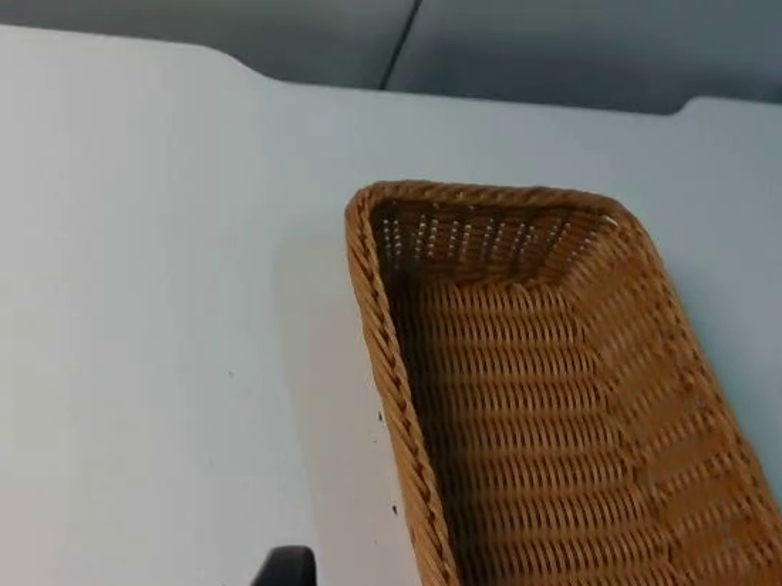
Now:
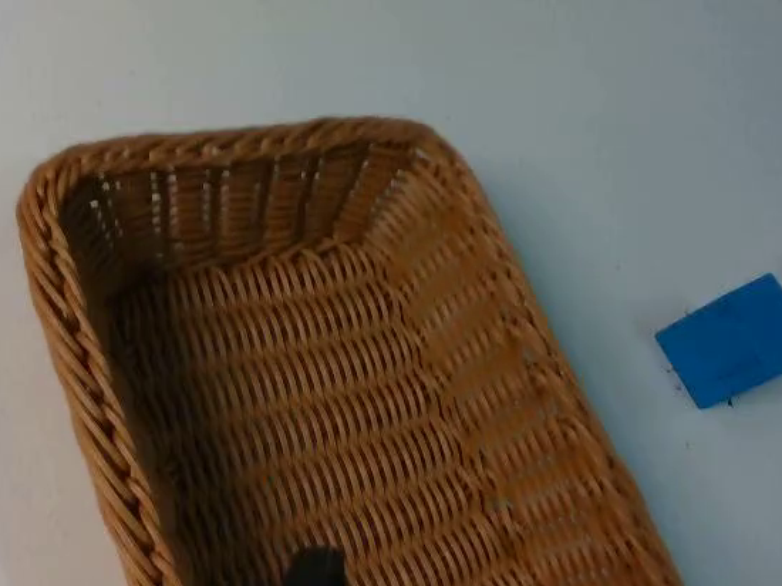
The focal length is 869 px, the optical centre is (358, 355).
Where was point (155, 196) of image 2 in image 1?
[422, 224]
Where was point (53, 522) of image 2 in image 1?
[330, 416]
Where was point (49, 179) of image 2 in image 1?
[365, 197]
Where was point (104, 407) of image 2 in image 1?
[384, 324]
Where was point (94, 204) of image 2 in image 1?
[385, 221]
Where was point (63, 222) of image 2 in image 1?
[371, 221]
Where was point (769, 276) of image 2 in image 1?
out of view
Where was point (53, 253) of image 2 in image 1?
[364, 237]
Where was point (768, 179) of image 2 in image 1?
out of view
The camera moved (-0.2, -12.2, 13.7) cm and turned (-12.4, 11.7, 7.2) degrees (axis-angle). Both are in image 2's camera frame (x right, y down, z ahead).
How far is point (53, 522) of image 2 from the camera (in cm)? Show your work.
Same point in image 1: (330, 416)
Lens distortion: small
Corrected for the turn = (330, 416) rotated by (12.4, -11.7, -7.2) degrees = (144, 241)
Shift in y = 241 - 522 = -281 px
Pixels from centre = 241 - 355 = -114 px
Depth = (focal length * move down - pixels from centre * move ahead) / shift = (869 * (-12.2) - (-114) * 13.7) / (-281) = (-10601.8 - (-1561.8)) / (-281) = -9040 / (-281) = 32.2 cm
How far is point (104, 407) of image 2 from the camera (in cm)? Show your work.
Same point in image 1: (384, 324)
Lens distortion: small
Corrected for the turn = (384, 324) rotated by (12.4, -11.7, -7.2) degrees = (186, 137)
Shift in y = 137 - 407 = -270 px
Pixels from centre = 137 - 355 = -218 px
Depth = (focal length * move down - pixels from centre * move ahead) / shift = (869 * (-12.2) - (-218) * 13.7) / (-270) = (-10601.8 - (-2986.6)) / (-270) = -7615.2 / (-270) = 28.2 cm
